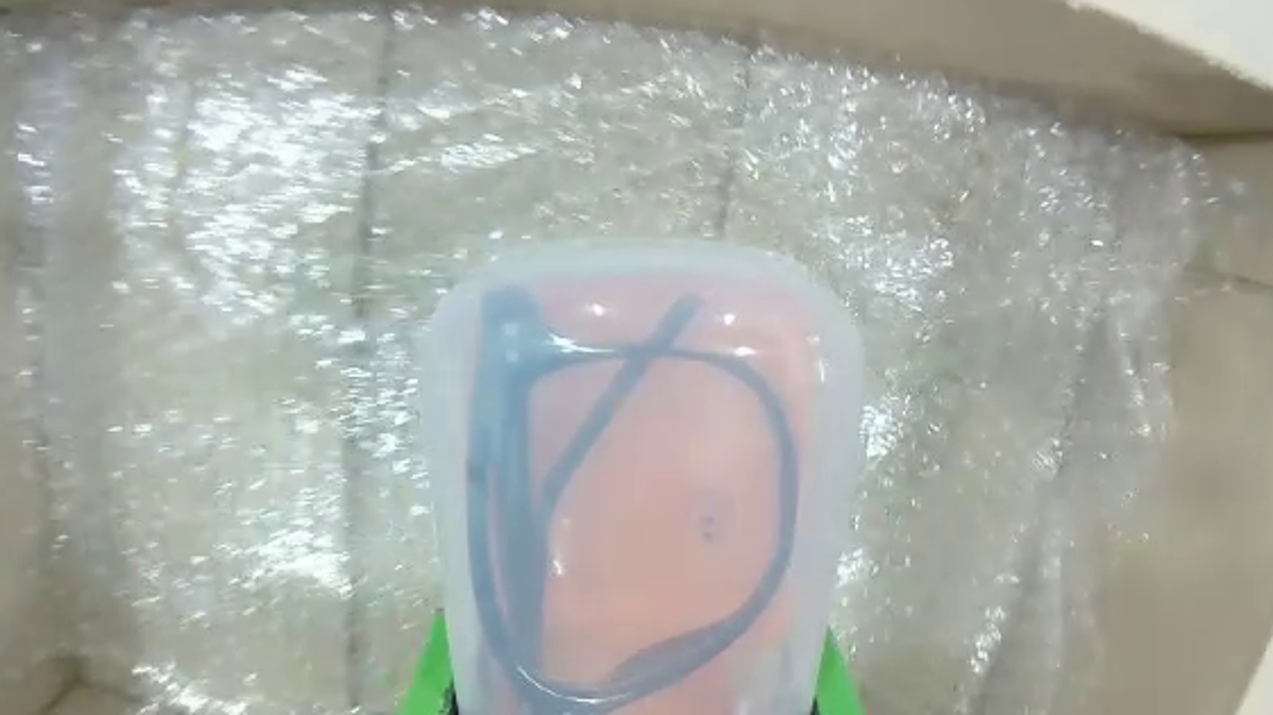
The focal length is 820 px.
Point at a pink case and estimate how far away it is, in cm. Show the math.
Pixel: (627, 525)
Endpoints: (448, 595), (829, 595)
Span in pixels = 829 − 448 = 381 px
True span ≈ 5.5 cm
Distance = focal length × true span / span in pixels = 820 × 5.5 / 381 = 11.8 cm
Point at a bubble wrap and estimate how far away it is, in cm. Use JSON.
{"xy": [196, 346], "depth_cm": 21.9}
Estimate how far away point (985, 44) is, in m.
0.16
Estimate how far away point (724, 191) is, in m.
0.21
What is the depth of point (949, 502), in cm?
23.7
